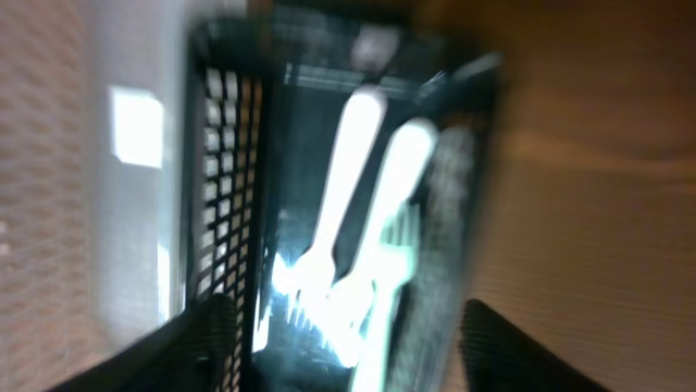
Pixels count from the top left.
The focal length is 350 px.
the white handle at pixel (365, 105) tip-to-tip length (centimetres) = 11
